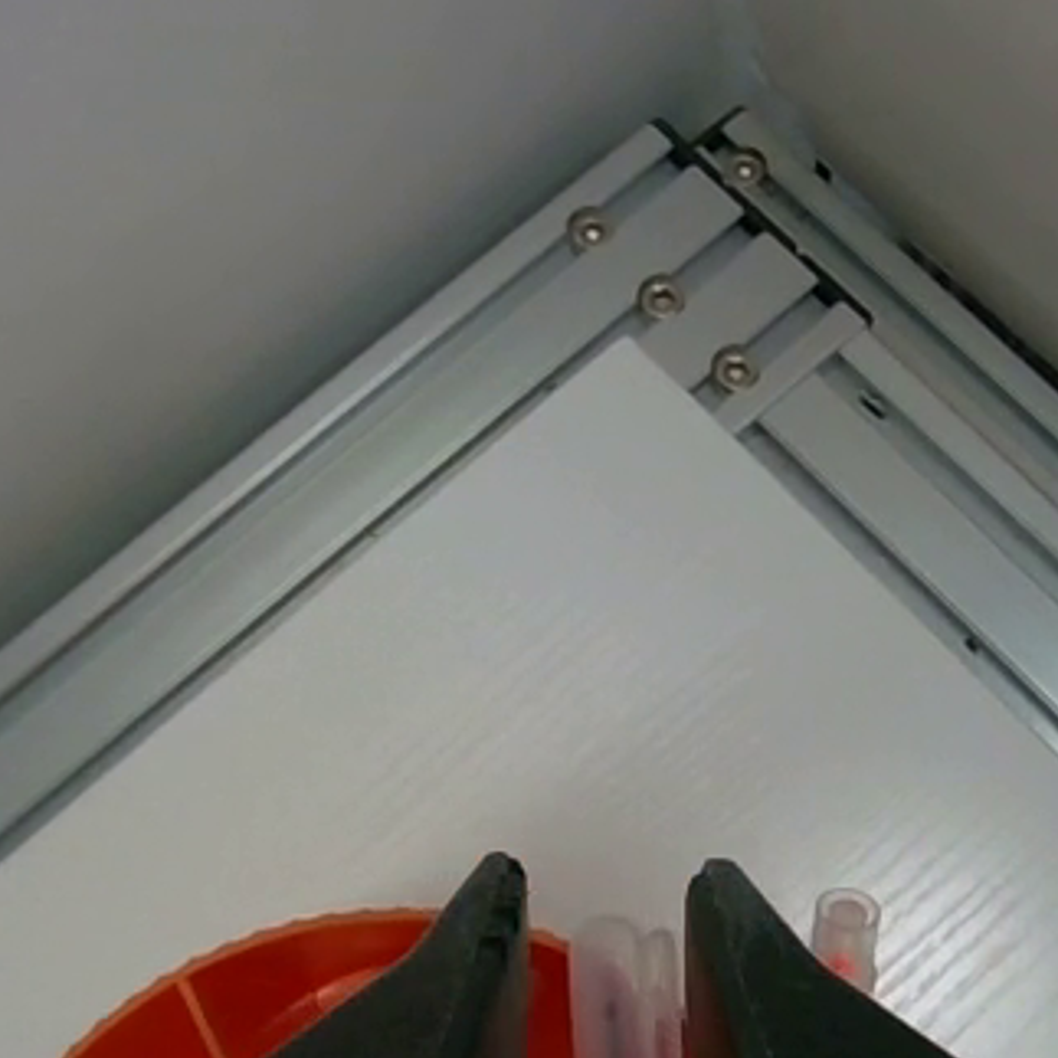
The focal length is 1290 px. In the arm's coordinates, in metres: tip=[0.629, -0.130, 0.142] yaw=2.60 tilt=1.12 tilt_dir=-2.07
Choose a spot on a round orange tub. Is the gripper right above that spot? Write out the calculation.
Round orange tub: pixel (201, 1023)
Going straight down, the gripper lands at: (664, 973)
Gap right in the image ~ -0.072 m
Gap up in the image ~ -0.013 m
Image right, in the arm's axes = (cos(yaw), sin(yaw)) = (cos(2.60), sin(2.60)) = (-0.857, 0.516)
Image up, in the arm's axes = (-sin(yaw), cos(yaw)) = (-0.516, -0.857)
Move = gap right * image right + gap up * image up = -0.072 * (-0.857, 0.516) + (-0.013) * (-0.516, -0.857) = (0.068, -0.026) m
New position = tip + move = (0.629, -0.130) + (0.068, -0.026) = (0.697, -0.156) m
Length of the move = sqrt(0.068**2 + (-0.026)**2) = 0.073 m
Lined up (within 0.02 m)? 0.073 >= 0.02, so no
